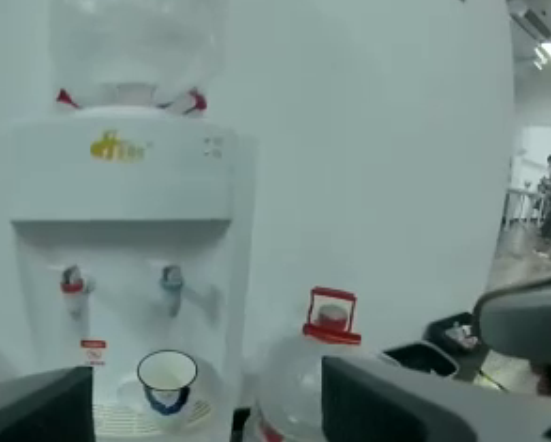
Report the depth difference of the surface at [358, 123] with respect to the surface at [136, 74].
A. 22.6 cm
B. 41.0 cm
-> B.
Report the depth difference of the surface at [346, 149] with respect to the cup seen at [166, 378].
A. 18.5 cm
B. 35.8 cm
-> B.
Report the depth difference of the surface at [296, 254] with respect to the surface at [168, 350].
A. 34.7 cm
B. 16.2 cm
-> A.
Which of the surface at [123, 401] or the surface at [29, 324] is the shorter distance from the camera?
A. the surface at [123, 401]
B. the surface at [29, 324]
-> B.
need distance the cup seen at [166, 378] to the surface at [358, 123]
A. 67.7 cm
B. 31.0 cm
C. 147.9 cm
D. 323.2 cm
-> A.
